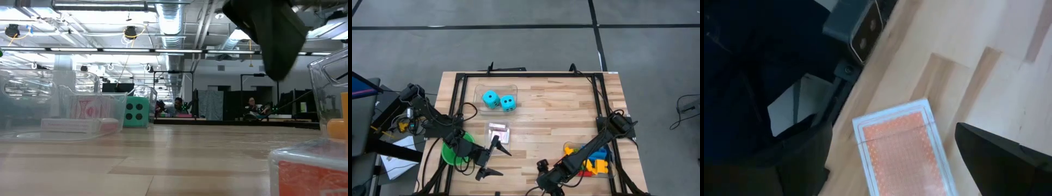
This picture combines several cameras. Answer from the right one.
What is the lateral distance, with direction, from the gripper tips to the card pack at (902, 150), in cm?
1 right
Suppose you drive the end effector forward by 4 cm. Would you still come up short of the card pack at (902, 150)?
no
